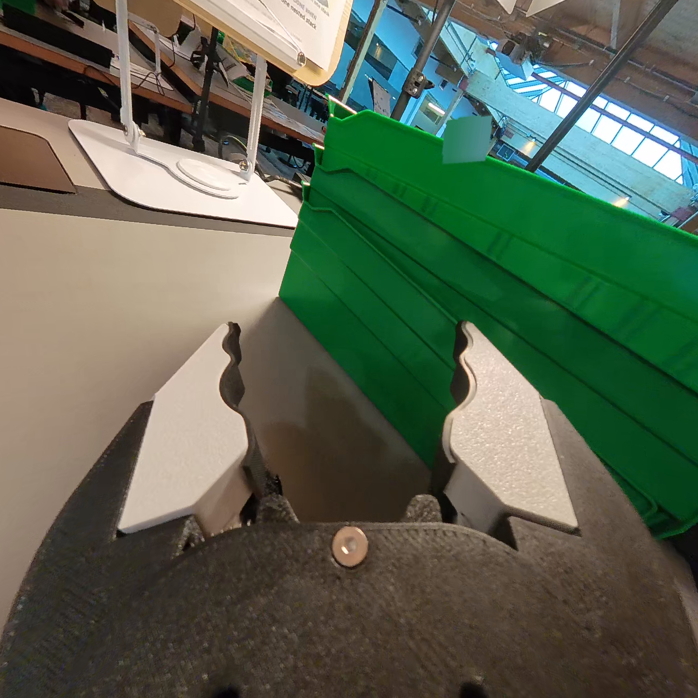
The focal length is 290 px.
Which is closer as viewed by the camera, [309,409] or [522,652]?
[522,652]

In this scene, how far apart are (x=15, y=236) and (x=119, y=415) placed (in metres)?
0.149

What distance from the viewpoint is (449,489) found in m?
0.072

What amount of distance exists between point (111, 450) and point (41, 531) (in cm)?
7.9

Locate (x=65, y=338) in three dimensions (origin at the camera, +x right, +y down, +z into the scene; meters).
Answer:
(-0.154, -0.006, 0.159)

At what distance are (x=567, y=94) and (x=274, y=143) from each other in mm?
5930

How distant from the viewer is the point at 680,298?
0.360 feet

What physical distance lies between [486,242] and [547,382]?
0.077 m

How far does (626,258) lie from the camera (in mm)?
116

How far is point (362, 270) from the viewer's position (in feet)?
0.670

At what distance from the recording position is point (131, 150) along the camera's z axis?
326 mm

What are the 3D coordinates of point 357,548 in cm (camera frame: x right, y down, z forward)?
(0.2, 3.5, 5.2)

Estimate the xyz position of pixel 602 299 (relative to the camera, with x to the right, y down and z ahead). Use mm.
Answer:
(107, -21, 124)

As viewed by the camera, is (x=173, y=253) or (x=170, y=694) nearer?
(x=170, y=694)

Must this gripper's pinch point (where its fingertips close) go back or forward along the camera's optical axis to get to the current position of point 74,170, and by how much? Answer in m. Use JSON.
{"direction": "forward", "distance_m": 0.107}

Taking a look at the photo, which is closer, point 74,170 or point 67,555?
point 67,555

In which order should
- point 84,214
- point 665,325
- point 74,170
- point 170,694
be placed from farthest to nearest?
1. point 74,170
2. point 84,214
3. point 665,325
4. point 170,694

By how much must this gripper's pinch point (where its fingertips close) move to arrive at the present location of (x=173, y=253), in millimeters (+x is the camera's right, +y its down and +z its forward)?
(-149, -65, 97)

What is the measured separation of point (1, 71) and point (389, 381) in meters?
1.622

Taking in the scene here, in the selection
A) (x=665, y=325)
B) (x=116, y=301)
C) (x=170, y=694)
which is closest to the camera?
(x=170, y=694)

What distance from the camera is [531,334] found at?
0.479 feet

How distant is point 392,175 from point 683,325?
149 millimetres

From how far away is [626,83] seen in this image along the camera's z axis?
4.266 meters

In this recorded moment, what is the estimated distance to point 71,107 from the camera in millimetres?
1769

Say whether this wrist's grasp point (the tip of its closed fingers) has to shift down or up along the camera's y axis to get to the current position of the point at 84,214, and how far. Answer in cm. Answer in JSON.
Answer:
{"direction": "up", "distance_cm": 8.9}

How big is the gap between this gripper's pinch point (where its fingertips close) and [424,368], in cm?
7.0

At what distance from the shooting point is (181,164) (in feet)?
1.127
